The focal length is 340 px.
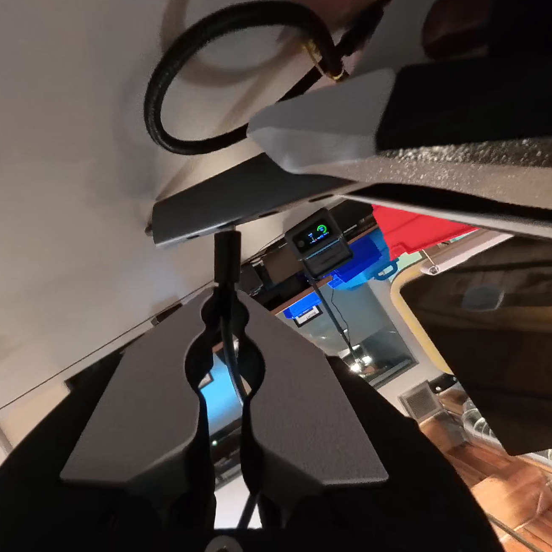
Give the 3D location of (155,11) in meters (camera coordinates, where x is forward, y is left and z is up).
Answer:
(0.083, 0.029, 0.059)

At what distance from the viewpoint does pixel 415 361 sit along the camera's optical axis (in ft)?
14.148

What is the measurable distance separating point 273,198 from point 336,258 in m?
0.485

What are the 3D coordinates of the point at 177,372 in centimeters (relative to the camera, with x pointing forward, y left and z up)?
(8.4, 2.6, -2.6)

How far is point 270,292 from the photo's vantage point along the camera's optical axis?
189.0cm

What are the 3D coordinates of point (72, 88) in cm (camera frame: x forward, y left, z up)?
(8.4, 5.1, 4.5)

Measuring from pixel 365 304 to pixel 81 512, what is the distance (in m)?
4.464

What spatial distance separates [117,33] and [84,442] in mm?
92

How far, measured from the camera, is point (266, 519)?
9.73 inches

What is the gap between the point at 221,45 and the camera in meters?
0.107

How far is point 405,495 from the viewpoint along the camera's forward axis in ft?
0.199

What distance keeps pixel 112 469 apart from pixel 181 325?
0.051 metres

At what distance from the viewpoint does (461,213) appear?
104 millimetres

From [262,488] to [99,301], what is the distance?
25.1 centimetres

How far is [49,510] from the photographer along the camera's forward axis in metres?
0.049

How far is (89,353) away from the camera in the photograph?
1.596 ft

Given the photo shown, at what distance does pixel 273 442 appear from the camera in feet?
0.222
